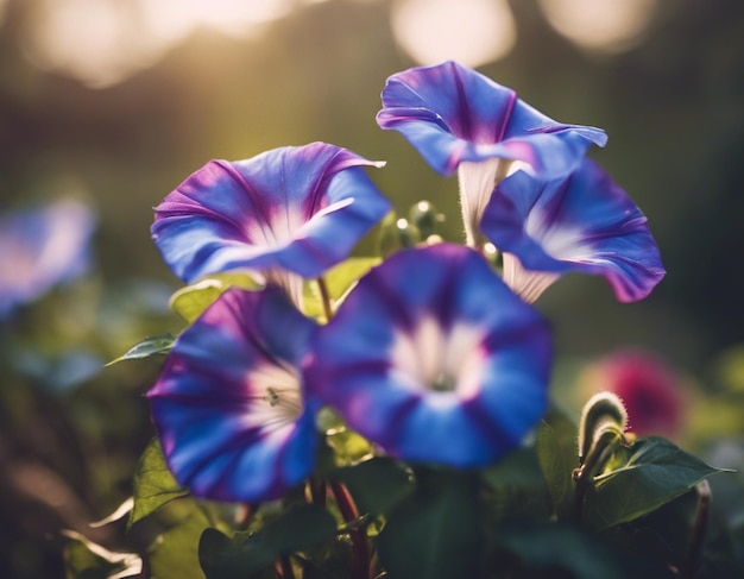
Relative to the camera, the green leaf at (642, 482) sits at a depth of 41.8 centimeters.
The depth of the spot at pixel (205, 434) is 38.7 centimeters.
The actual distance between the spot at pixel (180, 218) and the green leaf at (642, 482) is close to 17.0 centimeters.
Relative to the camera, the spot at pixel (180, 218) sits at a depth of 41.5 centimeters.
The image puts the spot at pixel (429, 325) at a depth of 38.7 centimeters.
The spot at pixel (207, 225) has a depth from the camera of 41.3 centimeters.
